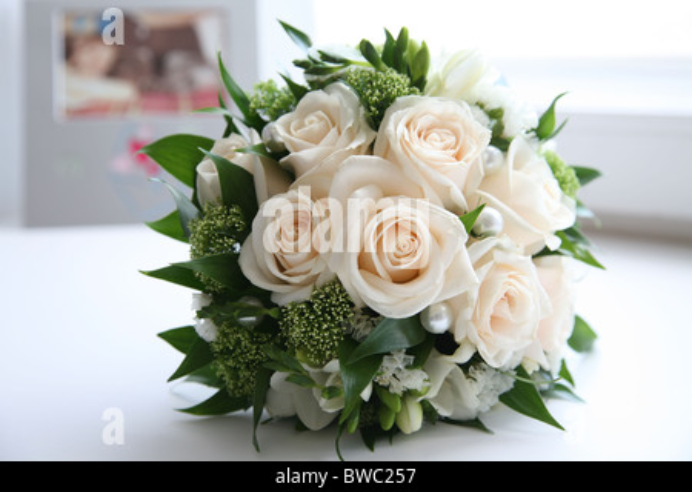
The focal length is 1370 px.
- Can the hand, opened 600 mm, get around the cream flower arrangement? Write 1 for yes and 0 for no.
- 1
